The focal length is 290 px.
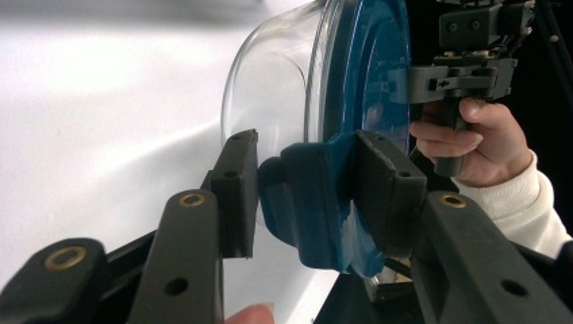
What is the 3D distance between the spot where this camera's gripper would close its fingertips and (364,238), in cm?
5.2

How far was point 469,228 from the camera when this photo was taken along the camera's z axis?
0.207 feet

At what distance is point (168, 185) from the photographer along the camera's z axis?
0.187 metres

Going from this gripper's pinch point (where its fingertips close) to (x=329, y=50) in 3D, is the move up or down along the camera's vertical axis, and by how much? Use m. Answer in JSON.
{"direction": "up", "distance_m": 0.037}

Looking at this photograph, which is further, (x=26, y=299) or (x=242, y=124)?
(x=242, y=124)

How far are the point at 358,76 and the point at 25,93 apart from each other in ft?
0.534

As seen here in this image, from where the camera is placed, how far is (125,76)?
0.190 m

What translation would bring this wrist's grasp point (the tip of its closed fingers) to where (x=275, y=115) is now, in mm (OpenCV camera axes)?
(-10, -17, 28)

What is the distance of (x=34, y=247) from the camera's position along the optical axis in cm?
12.9

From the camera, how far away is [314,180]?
9.9 cm

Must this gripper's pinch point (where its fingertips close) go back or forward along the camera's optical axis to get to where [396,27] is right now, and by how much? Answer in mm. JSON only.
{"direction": "forward", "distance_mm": 64}

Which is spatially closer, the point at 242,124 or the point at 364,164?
the point at 364,164

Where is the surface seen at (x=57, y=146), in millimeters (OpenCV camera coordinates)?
(-117, -8, 149)

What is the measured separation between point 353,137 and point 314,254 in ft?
0.151

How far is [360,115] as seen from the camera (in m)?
0.119

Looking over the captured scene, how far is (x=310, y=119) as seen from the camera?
112 mm

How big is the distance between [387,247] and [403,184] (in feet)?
0.069

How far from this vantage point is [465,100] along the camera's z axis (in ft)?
0.738

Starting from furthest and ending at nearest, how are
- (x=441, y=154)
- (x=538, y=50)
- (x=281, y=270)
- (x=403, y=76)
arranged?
(x=538, y=50), (x=441, y=154), (x=281, y=270), (x=403, y=76)

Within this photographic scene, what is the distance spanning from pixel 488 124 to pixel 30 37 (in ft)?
1.049

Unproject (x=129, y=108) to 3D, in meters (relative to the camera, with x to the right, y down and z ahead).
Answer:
(-0.100, -0.034, 0.184)

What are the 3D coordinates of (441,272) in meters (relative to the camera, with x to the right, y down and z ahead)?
(0.037, 0.026, 0.070)

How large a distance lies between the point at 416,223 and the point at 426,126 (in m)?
0.220

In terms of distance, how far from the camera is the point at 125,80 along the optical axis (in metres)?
0.189

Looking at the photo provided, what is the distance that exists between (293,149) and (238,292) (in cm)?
14.0

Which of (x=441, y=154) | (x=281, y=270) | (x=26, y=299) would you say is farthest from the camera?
(x=441, y=154)

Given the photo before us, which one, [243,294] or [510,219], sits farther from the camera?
[510,219]
